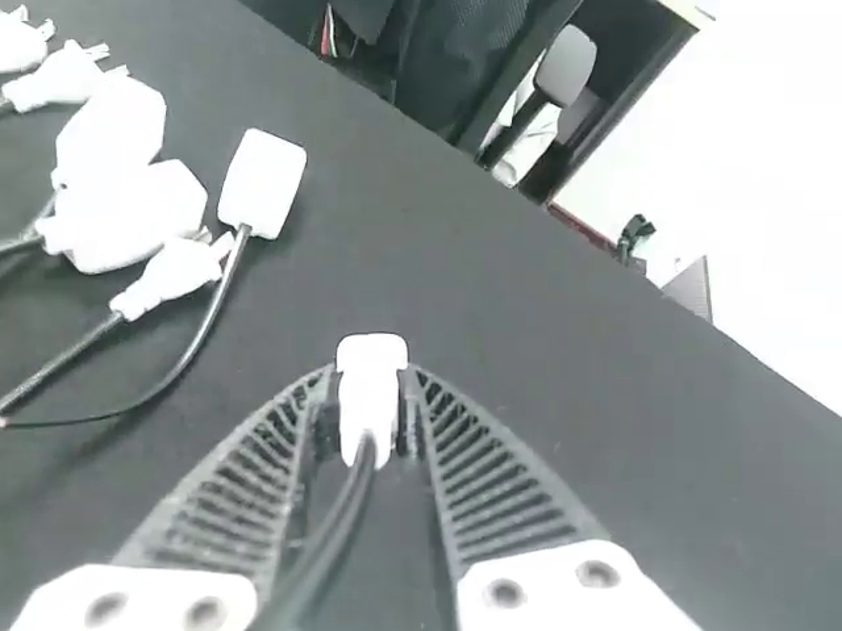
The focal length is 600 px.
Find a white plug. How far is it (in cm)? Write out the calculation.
Pixel: (370, 412)
Endpoints: (338, 400), (397, 400)
Size in pixels = 397 - 338 = 59 px
True size: about 1.2 cm
Depth = focal length * true size / size in pixels = 600 * 1.2 / 59 = 12.2 cm
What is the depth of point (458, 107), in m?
0.632
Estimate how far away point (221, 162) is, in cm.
29.2
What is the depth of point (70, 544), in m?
0.167
